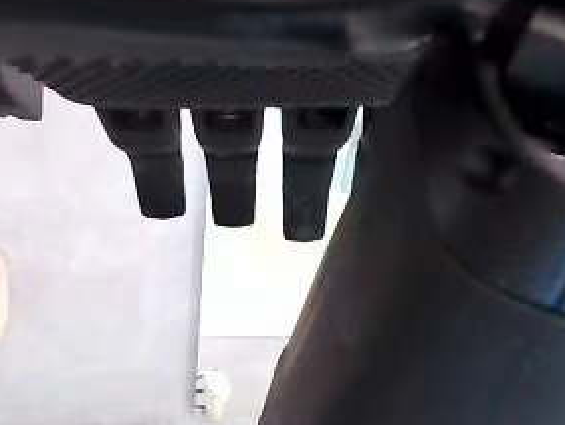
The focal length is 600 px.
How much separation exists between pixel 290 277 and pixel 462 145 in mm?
523

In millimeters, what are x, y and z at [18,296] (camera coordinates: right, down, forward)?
(-235, 75, 523)

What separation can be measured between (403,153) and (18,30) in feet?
0.119

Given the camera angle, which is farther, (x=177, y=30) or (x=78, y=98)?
(x=78, y=98)

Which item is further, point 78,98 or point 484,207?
point 78,98

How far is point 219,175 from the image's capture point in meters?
0.145

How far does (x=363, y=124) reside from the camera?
0.247ft

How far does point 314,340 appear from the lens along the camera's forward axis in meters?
0.071

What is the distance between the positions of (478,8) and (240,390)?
1.993 ft

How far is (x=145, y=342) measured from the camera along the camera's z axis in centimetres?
57.0

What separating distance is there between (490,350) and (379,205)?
0.060 feet

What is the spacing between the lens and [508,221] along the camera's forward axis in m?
0.054

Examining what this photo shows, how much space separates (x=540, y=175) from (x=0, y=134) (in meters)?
0.479

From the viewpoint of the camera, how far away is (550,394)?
0.060 meters

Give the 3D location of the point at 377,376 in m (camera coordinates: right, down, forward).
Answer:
(0.011, 0.018, 0.064)

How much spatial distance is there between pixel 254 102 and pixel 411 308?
0.105 feet

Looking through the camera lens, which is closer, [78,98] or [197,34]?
[197,34]

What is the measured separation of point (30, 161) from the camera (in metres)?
0.479

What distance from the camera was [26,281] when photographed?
51.8 cm

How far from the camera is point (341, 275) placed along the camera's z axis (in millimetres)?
67

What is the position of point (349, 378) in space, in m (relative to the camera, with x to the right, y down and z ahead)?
(0.008, 0.019, 0.066)
